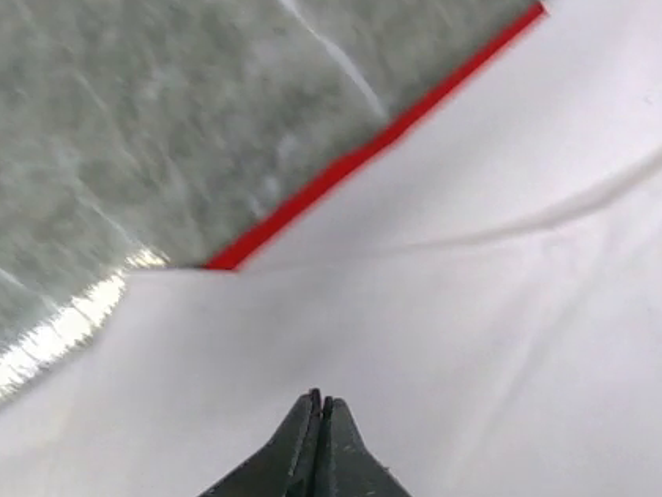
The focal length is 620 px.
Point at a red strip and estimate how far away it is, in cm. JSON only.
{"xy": [234, 254], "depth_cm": 20.4}
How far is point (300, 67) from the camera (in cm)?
20.1
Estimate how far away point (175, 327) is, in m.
0.203
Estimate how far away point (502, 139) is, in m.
0.218
